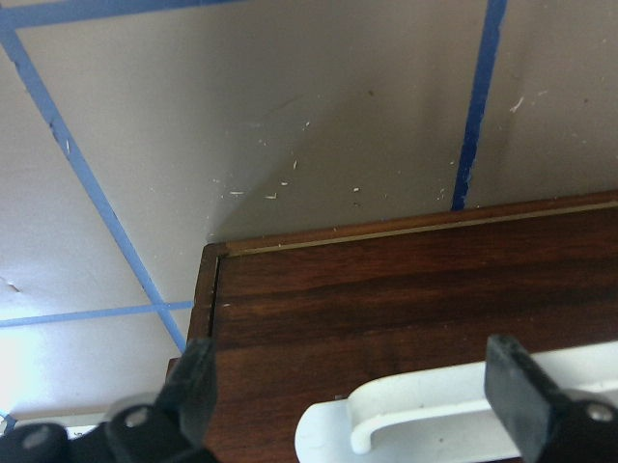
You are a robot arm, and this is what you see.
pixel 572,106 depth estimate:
27 cm.
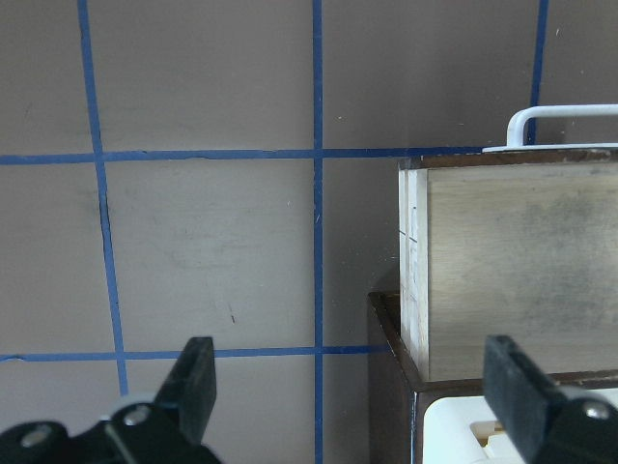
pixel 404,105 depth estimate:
49 cm.
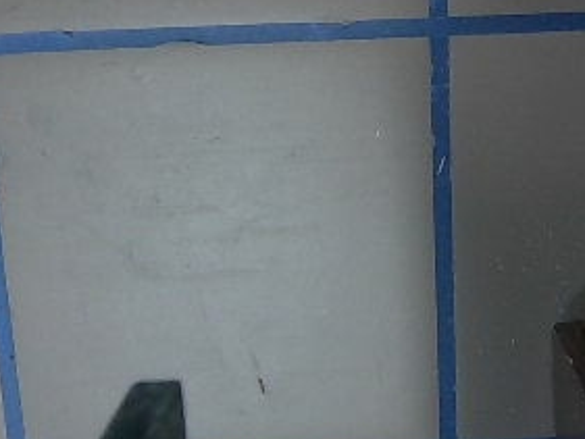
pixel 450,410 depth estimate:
54 cm.
